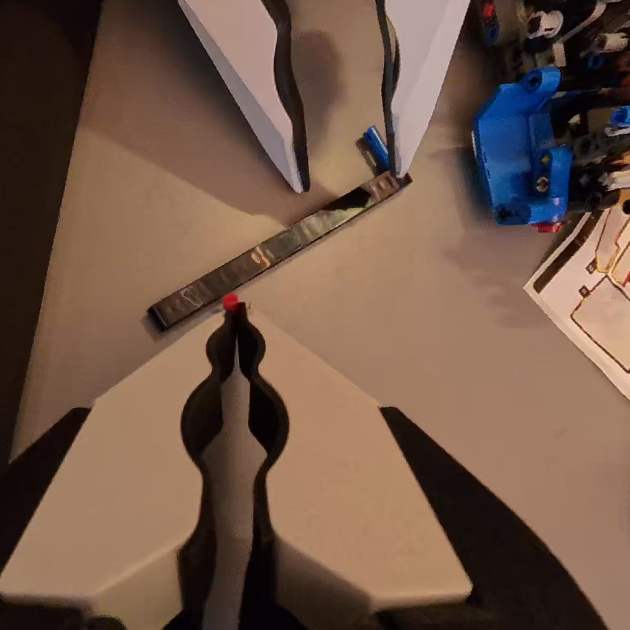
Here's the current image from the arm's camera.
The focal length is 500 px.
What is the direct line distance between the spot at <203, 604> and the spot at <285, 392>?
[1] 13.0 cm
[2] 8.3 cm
[2] 8.3 cm
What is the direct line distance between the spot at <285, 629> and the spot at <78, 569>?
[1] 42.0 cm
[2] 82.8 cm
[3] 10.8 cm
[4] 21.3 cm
[3] 10.8 cm
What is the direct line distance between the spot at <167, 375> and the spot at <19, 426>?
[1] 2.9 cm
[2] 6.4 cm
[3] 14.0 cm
[2] 6.4 cm
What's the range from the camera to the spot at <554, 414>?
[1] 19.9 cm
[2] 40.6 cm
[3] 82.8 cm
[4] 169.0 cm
[1] 19.9 cm
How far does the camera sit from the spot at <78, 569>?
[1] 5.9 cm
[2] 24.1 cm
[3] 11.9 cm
[1] 5.9 cm
